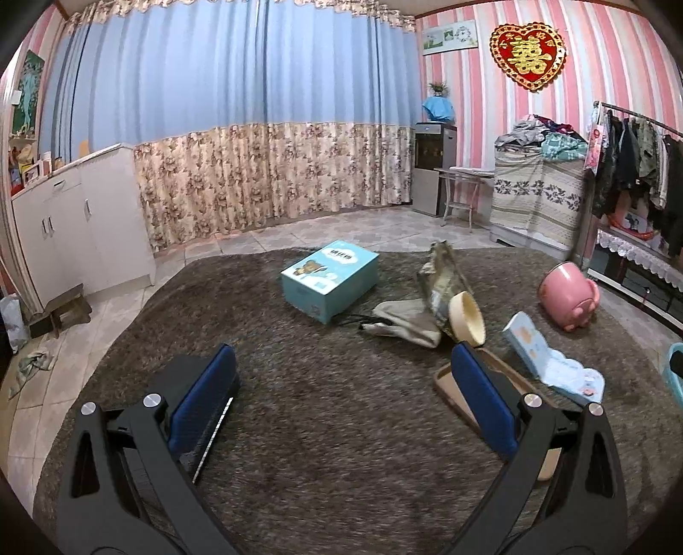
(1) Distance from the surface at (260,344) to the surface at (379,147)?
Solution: 2743 millimetres
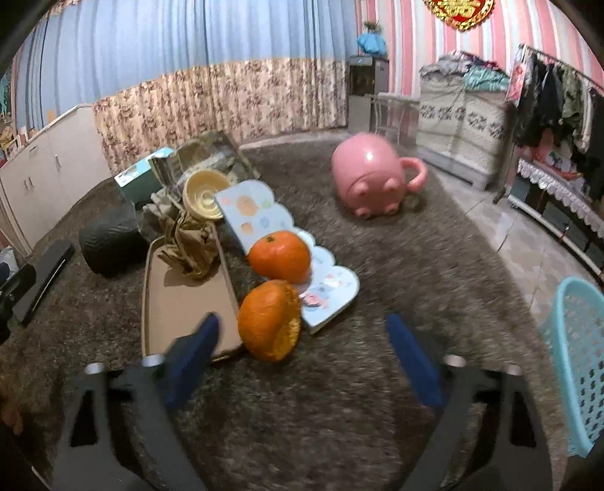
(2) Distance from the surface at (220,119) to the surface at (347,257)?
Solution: 2426 millimetres
